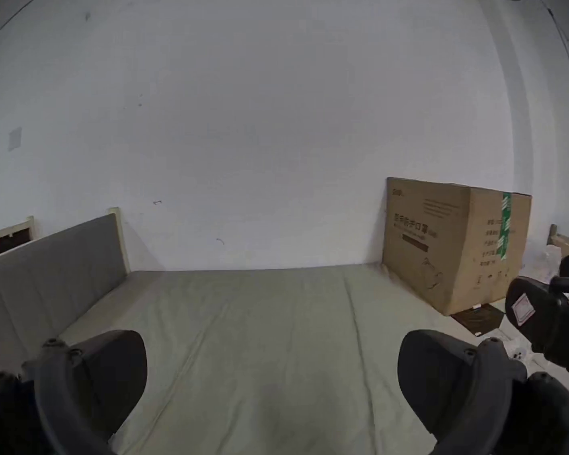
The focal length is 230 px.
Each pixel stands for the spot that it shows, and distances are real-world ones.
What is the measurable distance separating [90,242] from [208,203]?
61.8 centimetres

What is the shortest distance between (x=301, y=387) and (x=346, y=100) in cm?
124.0

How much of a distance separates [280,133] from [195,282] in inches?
33.32

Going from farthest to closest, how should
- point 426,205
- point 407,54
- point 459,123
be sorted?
point 459,123, point 407,54, point 426,205

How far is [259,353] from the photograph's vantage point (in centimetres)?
59.7

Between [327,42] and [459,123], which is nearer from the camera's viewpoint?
[327,42]

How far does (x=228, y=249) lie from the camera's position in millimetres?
1182

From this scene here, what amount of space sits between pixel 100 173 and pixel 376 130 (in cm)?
156.7

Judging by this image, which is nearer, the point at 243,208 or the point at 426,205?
the point at 426,205

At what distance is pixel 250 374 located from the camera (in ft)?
1.703

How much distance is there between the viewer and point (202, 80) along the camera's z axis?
3.149 feet

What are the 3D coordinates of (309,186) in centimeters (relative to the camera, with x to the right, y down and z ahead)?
(12.6, -21.0, 114.9)

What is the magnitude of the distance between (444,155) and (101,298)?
2038mm

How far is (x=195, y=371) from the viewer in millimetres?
508

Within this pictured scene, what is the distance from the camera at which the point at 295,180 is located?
113.6cm

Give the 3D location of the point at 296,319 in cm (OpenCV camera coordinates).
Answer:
(4.6, 32.7, 76.9)

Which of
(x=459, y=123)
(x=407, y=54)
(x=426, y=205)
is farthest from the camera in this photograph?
(x=459, y=123)

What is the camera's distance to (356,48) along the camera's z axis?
38.44 inches

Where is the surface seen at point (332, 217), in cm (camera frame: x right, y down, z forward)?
(25.7, -5.2, 120.1)

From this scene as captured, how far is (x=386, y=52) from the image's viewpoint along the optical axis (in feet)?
3.235

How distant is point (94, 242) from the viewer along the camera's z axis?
822mm

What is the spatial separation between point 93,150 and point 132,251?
647mm
